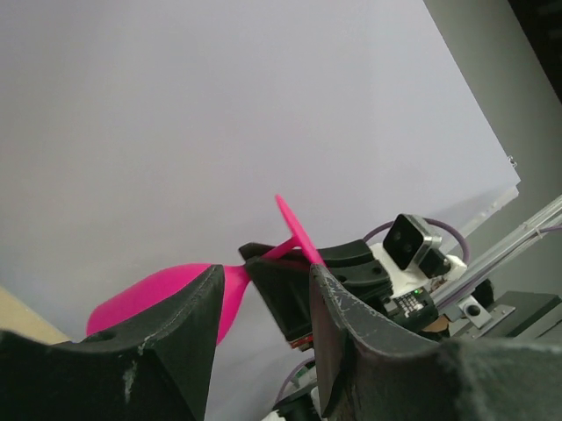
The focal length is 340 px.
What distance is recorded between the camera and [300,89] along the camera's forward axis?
2.070 feet

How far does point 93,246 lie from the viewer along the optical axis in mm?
641

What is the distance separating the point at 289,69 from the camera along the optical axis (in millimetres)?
617

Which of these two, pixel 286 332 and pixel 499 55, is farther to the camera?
pixel 499 55

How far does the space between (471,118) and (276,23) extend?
1.471 ft

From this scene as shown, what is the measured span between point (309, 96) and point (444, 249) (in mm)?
427

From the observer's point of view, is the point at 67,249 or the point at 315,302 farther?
the point at 67,249

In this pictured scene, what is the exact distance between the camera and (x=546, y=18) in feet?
6.02

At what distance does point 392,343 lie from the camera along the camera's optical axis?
0.224 ft

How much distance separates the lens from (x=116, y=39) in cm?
55.4

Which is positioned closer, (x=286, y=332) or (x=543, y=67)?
(x=286, y=332)

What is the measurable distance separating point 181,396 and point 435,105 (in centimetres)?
74.2

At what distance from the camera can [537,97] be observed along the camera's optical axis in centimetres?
206.4

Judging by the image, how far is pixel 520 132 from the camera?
2.10 meters

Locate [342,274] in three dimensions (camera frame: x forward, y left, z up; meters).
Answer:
(0.275, -0.045, -0.049)

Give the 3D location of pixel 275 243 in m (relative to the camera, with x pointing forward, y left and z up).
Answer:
(0.708, 0.021, -0.062)

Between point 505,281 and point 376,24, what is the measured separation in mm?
2357
